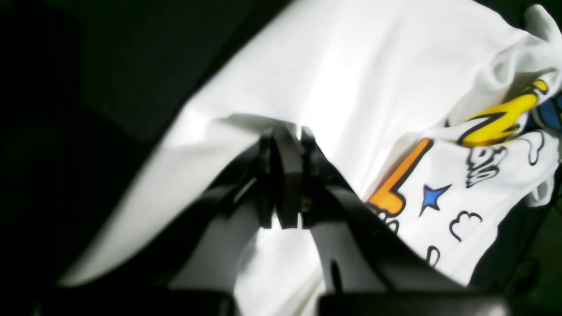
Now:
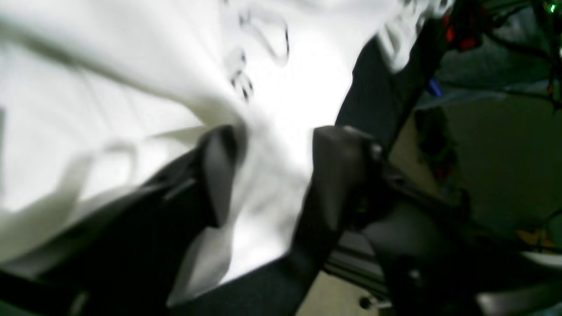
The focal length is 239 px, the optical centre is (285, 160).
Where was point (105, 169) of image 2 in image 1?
out of view
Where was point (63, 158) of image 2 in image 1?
out of view
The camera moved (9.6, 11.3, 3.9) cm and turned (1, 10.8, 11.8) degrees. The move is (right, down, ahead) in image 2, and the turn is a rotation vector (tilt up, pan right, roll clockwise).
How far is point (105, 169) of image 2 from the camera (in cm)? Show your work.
Same point in image 1: out of view, so can't triangulate
Depth by eye ≈ 10.6 cm
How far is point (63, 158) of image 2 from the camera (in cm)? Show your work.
Same point in image 1: out of view, so can't triangulate
Depth by eye ≈ 9.7 cm
